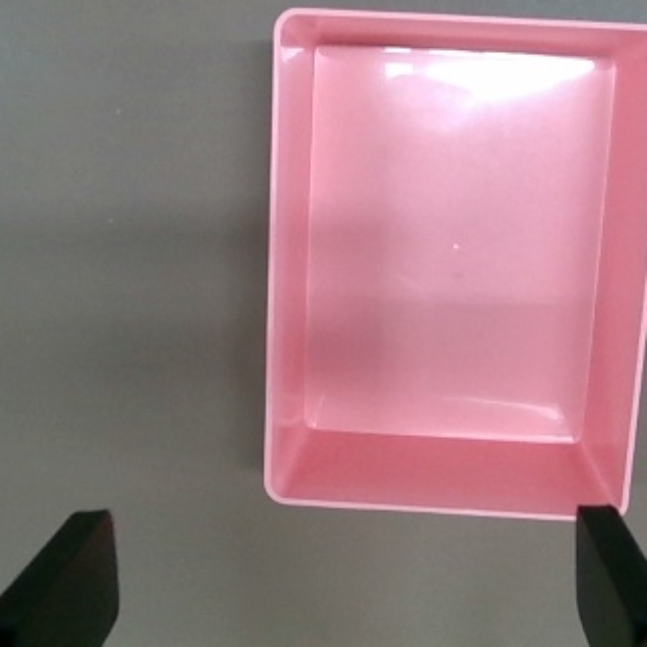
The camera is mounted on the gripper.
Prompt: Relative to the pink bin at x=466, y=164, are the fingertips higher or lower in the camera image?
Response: Lower.

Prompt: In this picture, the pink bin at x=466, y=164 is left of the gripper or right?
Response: Right.

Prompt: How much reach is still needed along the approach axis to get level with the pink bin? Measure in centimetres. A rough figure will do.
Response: Approximately 42 cm.

